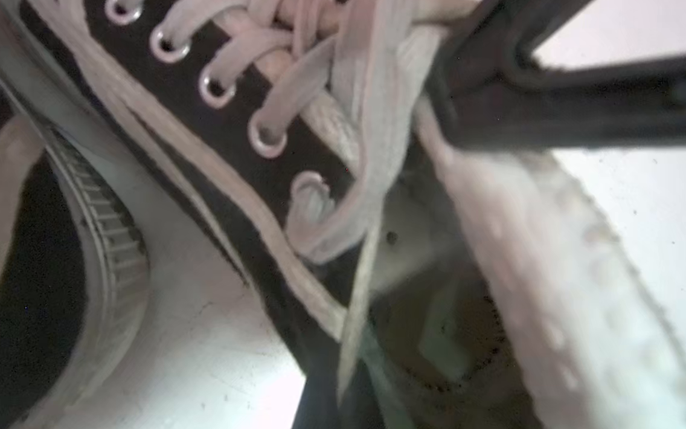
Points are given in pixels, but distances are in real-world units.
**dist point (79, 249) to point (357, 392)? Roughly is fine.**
3 inches.

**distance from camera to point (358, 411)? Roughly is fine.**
3 inches.

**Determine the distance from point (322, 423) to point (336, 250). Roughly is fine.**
1 inch.

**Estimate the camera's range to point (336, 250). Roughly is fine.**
3 inches.

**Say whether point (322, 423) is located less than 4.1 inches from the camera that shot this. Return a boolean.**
True

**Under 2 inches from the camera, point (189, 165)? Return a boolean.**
False

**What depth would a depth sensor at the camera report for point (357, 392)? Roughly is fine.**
3 inches.

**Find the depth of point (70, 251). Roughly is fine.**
4 inches.

